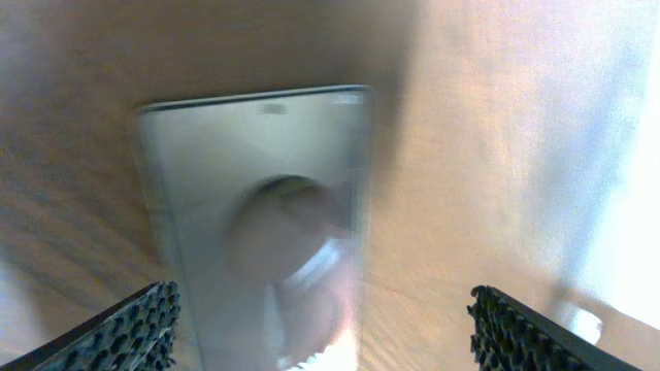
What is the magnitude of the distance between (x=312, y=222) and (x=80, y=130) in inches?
3.45

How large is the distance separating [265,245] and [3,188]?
0.08m

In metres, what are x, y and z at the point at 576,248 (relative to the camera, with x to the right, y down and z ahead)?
(0.336, 0.087, 0.457)

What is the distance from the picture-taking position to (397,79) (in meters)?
0.15

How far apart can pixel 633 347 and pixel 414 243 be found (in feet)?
3.49

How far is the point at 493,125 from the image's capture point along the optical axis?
0.21 m

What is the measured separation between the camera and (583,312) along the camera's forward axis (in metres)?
0.65

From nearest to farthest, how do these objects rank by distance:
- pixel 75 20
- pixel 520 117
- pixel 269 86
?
pixel 75 20 < pixel 269 86 < pixel 520 117

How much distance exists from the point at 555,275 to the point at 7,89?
52.3 cm

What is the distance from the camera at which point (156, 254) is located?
108mm

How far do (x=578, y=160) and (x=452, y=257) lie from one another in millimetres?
209

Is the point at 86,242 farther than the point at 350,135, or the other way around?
the point at 350,135

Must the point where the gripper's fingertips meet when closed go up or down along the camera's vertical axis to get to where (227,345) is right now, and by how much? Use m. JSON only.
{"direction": "down", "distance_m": 0.033}

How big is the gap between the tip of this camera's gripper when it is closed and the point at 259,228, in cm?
4.7

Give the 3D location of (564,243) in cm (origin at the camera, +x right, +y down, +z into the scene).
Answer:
(28.4, 7.1, 40.6)

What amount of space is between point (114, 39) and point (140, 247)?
2.38 inches

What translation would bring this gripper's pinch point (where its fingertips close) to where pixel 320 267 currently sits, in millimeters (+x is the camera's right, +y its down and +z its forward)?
(-5, 4, 62)

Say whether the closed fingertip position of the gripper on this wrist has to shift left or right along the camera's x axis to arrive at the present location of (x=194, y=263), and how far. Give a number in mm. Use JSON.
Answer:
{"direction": "left", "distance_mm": 48}

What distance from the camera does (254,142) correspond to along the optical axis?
0.383 ft

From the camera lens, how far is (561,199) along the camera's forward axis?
34.6cm

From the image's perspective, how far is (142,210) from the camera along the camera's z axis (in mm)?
102

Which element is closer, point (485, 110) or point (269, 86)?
point (269, 86)

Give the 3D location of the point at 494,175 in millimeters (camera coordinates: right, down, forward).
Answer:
(114, -7, 235)

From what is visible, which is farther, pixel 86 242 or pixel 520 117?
pixel 520 117

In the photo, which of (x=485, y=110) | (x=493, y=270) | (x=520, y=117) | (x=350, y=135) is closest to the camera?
(x=350, y=135)

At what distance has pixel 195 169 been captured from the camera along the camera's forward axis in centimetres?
10.8

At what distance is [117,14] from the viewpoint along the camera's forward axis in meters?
0.08
